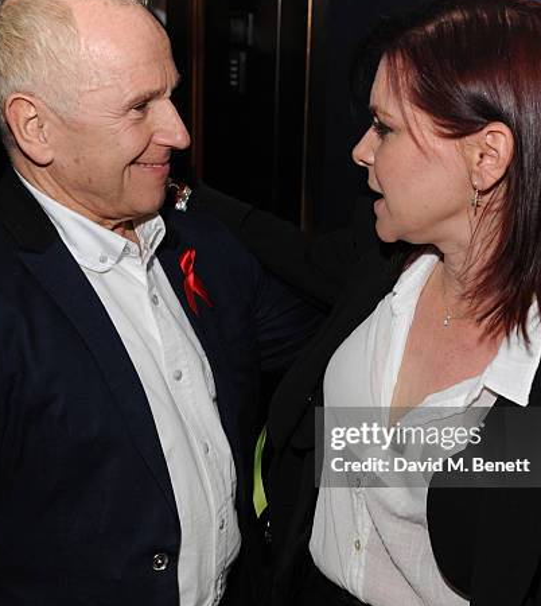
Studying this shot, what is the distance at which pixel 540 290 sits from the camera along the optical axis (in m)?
1.50

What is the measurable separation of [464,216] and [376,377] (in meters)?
0.31

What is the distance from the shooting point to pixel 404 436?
5.20 ft

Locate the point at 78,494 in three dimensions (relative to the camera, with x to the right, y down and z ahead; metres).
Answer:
(-0.29, 0.29, 1.49)

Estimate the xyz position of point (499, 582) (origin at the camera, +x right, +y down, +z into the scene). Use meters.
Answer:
(0.34, 0.41, 1.44)

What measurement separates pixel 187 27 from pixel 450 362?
2.83m

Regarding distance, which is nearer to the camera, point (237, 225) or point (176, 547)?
point (176, 547)

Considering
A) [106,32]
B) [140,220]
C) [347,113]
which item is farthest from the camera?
[347,113]

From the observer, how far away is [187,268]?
5.86ft

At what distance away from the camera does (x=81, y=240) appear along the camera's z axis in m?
1.54

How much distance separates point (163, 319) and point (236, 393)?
245 millimetres

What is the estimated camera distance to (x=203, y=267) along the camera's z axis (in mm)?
1838

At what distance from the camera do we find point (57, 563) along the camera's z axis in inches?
59.9

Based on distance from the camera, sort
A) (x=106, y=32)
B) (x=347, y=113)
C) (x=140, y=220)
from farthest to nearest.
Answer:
(x=347, y=113) → (x=140, y=220) → (x=106, y=32)

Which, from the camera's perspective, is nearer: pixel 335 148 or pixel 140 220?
pixel 140 220

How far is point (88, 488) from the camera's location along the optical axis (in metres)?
1.49

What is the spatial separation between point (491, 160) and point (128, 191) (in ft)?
1.86

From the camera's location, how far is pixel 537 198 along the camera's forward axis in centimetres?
148

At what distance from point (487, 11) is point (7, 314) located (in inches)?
33.7

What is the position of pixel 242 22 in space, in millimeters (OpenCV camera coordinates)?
(-116, -1185, 4132)

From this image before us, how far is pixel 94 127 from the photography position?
1468 mm

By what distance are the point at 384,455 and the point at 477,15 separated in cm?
71
